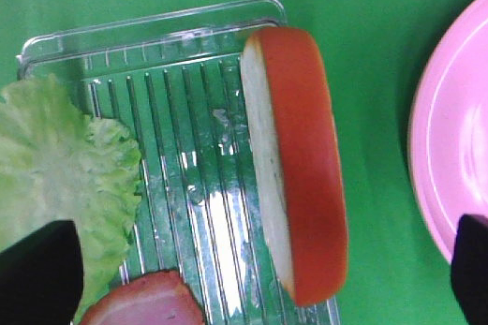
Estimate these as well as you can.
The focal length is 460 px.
Operator: how far forward along the tool axis is the green lettuce leaf at <49, 162> relative to the finger tips
No need to be exact.
Robot: Approx. 4 in.
Operator: How far do the fingertips need to slide left or right to match up with the green lettuce leaf at <49, 162>? No need to be exact.
Robot: Left by 4 in.
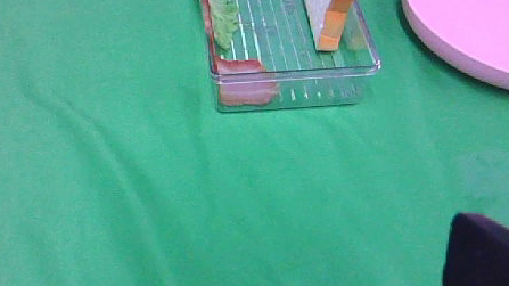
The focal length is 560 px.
Operator: how far forward along the tool axis is the tray at <278, 58> relative to the finger tips
No need to be exact.
Robot: Approx. 15 in.
Operator: How far do the fingertips need to slide left or right to match up with the tray at <278, 58>? No need to be exact.
Robot: Right by 2 in.
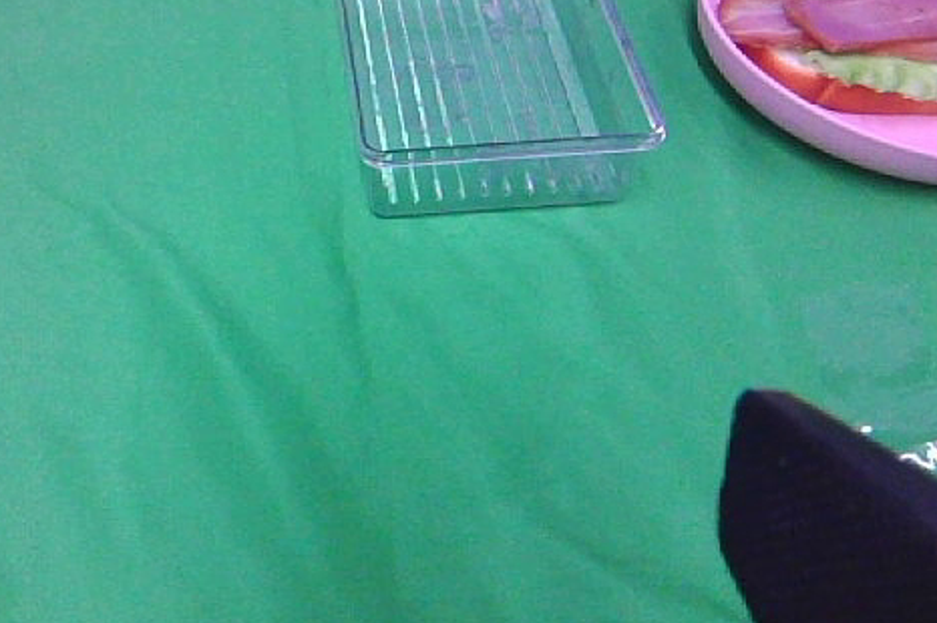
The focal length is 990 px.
Operator: how far forward along the tool axis is the round pink plate at <905, 147> relative to the finger tips
No need to be exact.
Robot: Approx. 13 in.
Operator: How far do the fingertips need to slide left or right to match up with the round pink plate at <905, 147>? No need to be exact.
Robot: Right by 10 in.
